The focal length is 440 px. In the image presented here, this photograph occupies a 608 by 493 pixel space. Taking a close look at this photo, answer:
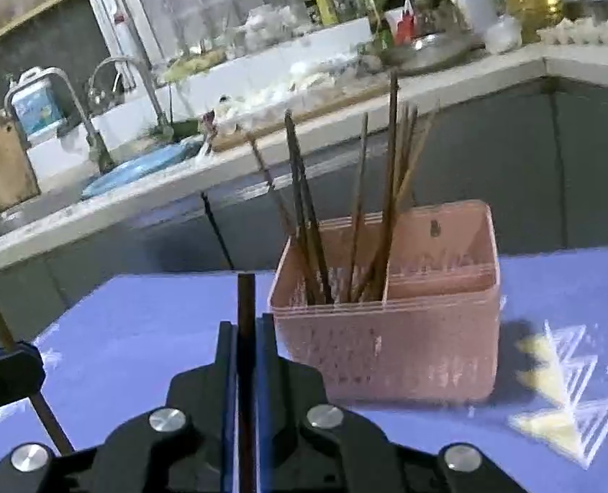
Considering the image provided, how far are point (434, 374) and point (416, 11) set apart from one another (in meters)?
1.08

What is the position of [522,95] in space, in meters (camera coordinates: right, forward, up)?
(0.467, 0.810, 0.306)

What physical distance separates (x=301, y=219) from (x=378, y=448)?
318mm

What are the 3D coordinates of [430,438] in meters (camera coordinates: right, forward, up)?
(0.099, 0.304, -0.145)

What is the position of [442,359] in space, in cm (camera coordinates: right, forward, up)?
(10.4, 30.8, -8.3)

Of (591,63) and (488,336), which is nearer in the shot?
(488,336)

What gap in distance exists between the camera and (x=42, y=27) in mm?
1143

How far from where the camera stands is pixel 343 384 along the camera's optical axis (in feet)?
1.15

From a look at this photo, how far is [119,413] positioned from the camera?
41.9 cm

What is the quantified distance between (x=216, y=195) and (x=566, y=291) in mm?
628

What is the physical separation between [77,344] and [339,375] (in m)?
0.41

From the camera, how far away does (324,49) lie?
1.22m

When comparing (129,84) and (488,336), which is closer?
(488,336)

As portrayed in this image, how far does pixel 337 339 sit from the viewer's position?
0.32 m

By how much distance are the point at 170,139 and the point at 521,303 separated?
1.01m

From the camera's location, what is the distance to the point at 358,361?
13.05 inches

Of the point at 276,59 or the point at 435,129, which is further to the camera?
the point at 276,59

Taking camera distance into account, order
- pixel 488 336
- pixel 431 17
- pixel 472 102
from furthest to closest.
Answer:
pixel 431 17
pixel 472 102
pixel 488 336

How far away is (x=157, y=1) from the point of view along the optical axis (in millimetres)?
1273

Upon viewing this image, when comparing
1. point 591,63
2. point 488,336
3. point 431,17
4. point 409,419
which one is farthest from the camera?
point 431,17

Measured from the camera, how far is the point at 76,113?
1.22 m

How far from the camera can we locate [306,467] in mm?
77

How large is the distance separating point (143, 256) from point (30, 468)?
32.73 inches
